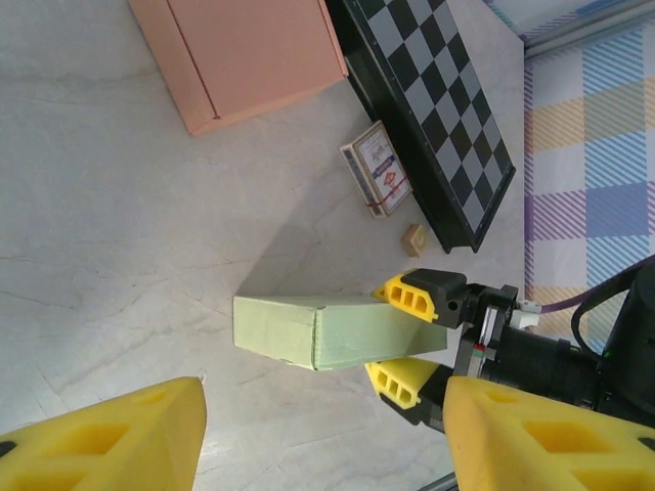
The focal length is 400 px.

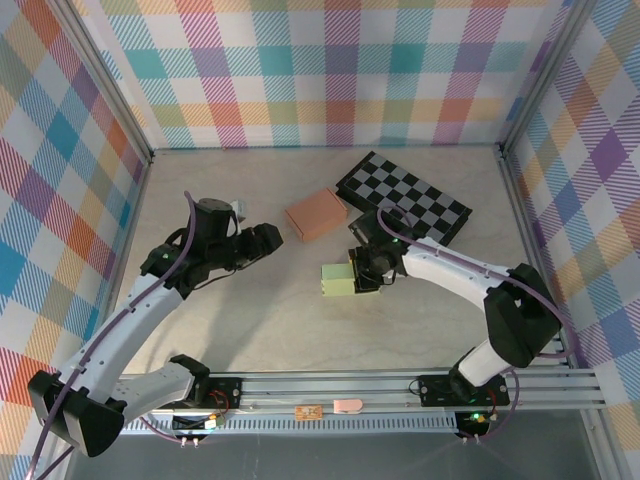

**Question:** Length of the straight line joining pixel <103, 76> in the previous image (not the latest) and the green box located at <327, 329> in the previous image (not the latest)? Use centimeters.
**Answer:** 22.6cm

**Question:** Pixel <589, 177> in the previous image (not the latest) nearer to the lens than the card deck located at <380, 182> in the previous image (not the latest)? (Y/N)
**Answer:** N

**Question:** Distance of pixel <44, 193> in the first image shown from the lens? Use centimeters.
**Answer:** 24.4cm

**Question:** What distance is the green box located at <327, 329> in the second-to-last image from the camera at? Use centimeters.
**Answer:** 25.9cm

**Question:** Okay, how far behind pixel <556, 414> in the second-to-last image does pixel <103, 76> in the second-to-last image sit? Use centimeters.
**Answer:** 19.7cm

